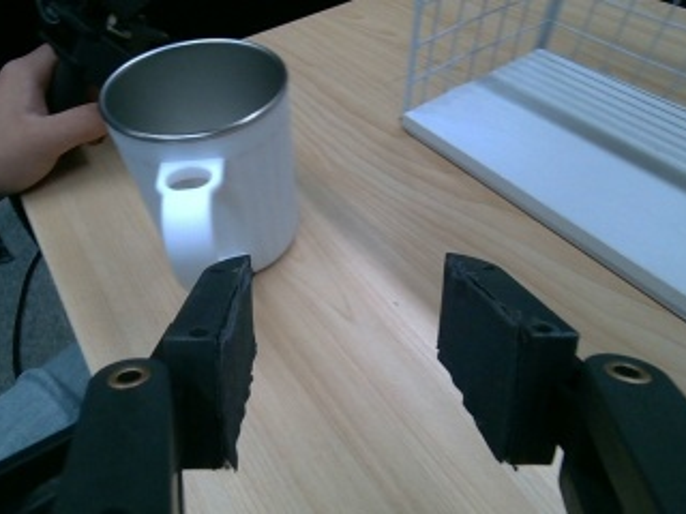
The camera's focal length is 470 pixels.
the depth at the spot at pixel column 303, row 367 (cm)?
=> 22.9 cm
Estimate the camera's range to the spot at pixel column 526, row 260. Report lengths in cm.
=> 27.3 cm
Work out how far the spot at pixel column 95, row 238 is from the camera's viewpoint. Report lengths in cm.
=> 28.1 cm
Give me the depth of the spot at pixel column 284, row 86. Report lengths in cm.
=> 20.4 cm
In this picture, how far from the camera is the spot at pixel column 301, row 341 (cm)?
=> 23.7 cm
